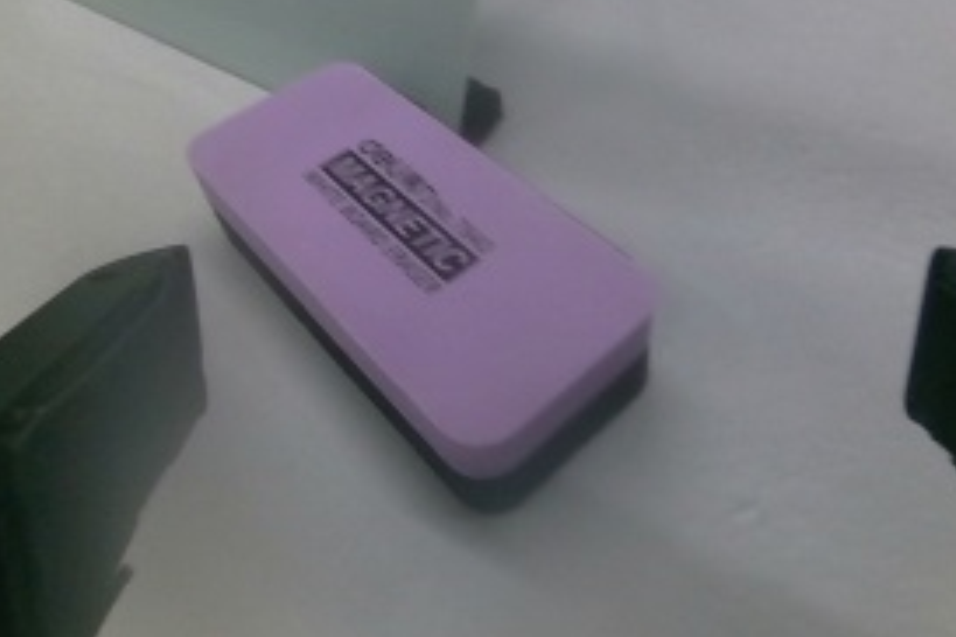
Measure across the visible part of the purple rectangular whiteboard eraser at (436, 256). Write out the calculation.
True size ~ 10.8 cm
Endpoints: (289, 89), (590, 430)
Size in the image = sqrt((590 - 289)**2 + (430 - 89)**2) = 455 px
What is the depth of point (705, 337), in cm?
16.6
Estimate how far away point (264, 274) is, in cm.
18.6
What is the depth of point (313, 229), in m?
0.159
